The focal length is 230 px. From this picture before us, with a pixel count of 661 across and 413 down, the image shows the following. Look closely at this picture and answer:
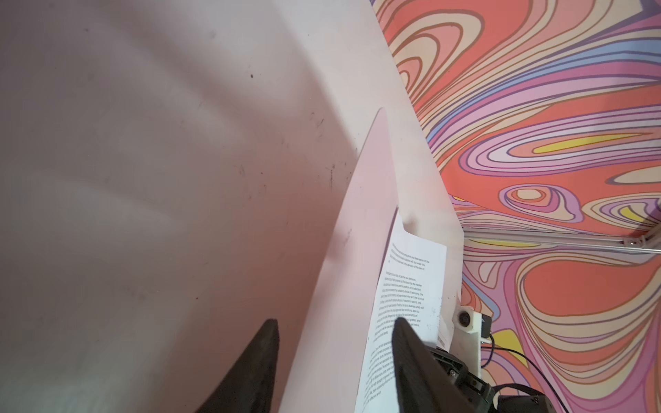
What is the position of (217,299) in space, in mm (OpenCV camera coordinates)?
(-62, 49, 125)

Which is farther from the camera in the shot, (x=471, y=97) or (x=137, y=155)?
(x=471, y=97)

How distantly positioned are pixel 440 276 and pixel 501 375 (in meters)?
0.61

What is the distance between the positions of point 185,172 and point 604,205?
0.88 meters

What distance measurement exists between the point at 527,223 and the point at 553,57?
599mm

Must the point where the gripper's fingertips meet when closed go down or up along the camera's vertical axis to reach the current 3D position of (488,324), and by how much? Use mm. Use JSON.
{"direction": "down", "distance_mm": 123}

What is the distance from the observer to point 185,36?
11.2 centimetres

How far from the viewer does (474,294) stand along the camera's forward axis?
82.0cm

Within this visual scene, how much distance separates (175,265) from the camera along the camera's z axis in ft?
0.36

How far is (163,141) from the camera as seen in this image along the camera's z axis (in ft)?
0.34

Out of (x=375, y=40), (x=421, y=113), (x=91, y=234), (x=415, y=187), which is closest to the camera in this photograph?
(x=91, y=234)

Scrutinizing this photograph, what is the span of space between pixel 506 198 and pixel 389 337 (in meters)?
0.58

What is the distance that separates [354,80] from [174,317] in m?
0.23

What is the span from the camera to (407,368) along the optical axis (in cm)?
7.5

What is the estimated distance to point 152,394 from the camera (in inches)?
4.01

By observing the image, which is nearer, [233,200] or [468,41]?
[233,200]

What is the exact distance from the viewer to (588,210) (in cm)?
61.2

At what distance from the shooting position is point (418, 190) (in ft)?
1.34

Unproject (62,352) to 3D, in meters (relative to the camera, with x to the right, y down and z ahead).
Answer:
(-0.095, 0.049, 0.081)

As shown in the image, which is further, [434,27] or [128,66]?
[434,27]

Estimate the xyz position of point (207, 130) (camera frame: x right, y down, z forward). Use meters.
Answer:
(-0.065, -0.035, 0.120)

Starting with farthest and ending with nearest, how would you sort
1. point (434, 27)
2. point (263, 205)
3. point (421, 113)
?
point (421, 113), point (434, 27), point (263, 205)

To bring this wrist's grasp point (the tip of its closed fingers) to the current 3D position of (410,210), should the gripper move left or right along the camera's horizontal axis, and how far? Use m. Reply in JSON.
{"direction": "right", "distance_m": 0.126}

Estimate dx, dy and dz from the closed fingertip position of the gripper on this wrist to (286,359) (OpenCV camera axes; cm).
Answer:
(-3.2, 5.3, 6.9)

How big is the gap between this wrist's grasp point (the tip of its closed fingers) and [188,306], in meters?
0.07

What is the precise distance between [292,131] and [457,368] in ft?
1.21

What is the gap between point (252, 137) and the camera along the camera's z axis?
0.465 ft
